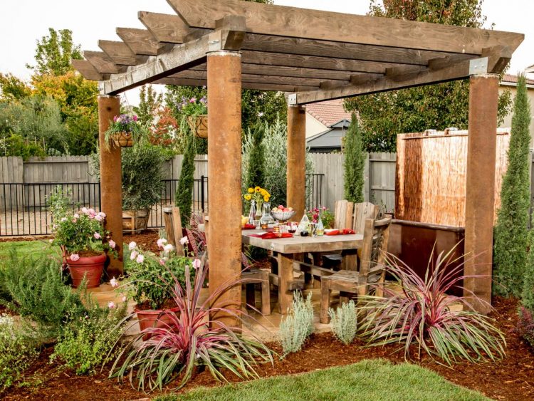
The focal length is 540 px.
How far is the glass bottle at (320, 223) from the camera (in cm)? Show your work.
Edge pixels: (320, 210), (320, 235)
True size ≈ 27.4 cm
Size in pixels = 235 - 210 = 25 px
Distance from the camera = focal length * true size / size in pixels = 540 * 27.4 / 25 = 591.8 cm
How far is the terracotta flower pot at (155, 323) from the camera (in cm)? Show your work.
Edge pixels: (136, 315), (178, 315)
True size ≈ 34.5 cm
Size in pixels = 178 - 136 = 42 px
Distance from the camera = focal length * true size / size in pixels = 540 * 34.5 / 42 = 443.6 cm
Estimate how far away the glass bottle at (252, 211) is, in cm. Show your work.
Edge pixels: (254, 200), (250, 224)
True size ≈ 30.0 cm
Size in pixels = sqrt((254 - 250)^2 + (224 - 200)^2) = 24 px
Distance from the camera = focal length * true size / size in pixels = 540 * 30.0 / 24 = 675.0 cm
